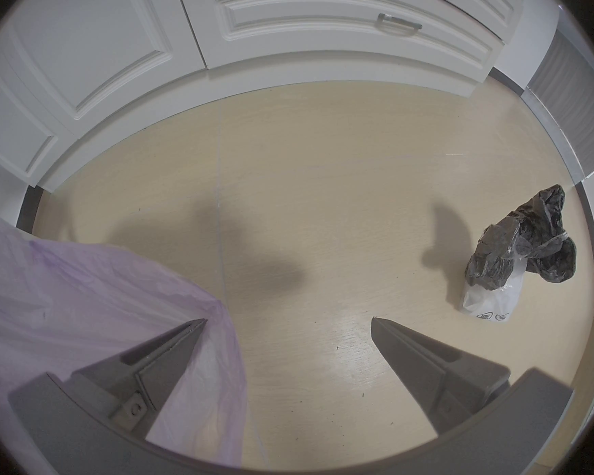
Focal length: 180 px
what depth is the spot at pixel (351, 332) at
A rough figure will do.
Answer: Approx. 7 inches
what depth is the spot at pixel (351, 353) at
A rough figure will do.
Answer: Approx. 7 inches
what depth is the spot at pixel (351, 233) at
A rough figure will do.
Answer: Approx. 9 inches
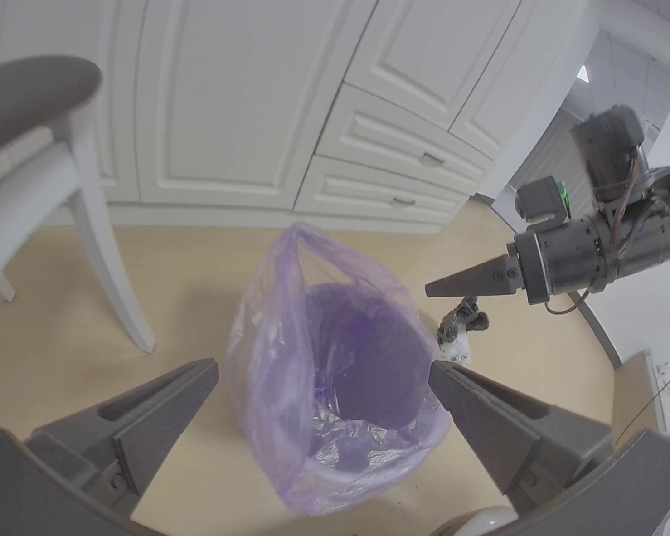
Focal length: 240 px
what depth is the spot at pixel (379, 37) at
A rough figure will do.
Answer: Approx. 14 inches
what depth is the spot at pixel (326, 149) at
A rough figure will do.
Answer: Approx. 21 inches
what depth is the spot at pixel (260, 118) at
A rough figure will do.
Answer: Approx. 16 inches
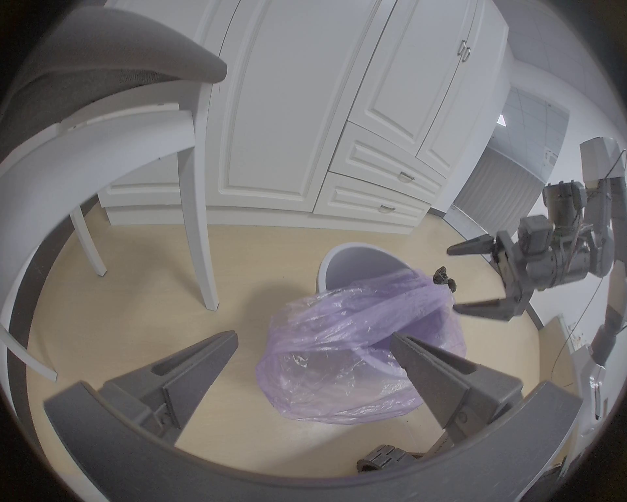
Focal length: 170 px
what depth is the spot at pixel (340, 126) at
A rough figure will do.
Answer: Approx. 18 inches
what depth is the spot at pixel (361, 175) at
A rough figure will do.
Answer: Approx. 24 inches
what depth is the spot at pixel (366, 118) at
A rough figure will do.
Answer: Approx. 18 inches
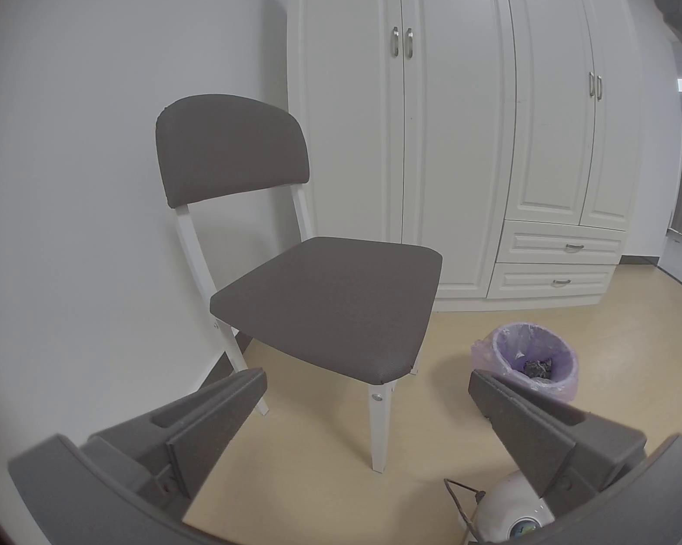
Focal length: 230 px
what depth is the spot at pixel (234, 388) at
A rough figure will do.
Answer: Approx. 3 inches
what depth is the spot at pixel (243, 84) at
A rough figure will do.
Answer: Approx. 27 inches
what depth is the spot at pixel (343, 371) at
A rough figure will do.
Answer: Approx. 10 inches
